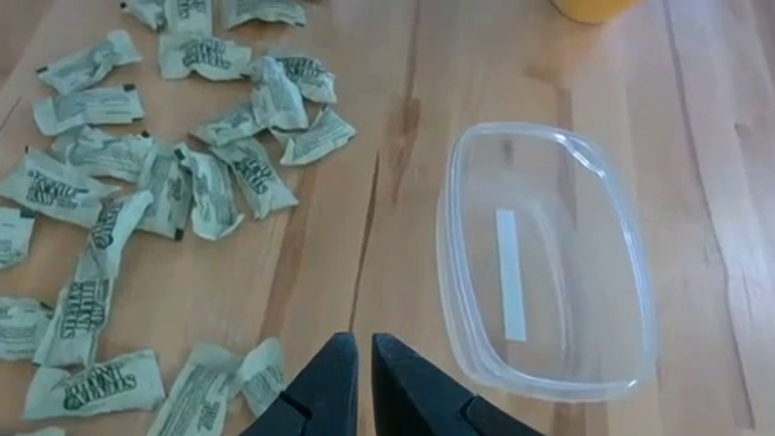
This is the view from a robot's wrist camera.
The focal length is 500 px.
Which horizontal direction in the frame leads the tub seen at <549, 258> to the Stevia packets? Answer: left
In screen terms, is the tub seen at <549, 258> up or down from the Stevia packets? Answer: down
